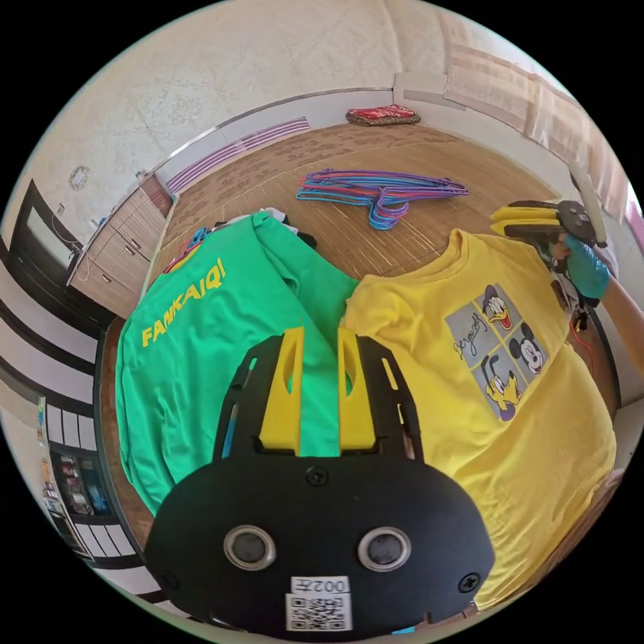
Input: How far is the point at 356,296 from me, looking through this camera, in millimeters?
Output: 345 millimeters
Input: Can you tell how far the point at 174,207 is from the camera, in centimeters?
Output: 115.7 centimeters
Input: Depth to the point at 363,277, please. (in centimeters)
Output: 39.1 centimeters
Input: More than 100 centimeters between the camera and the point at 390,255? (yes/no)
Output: no
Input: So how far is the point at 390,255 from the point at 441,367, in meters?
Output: 0.287 meters
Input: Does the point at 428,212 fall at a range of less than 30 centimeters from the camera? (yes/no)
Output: no
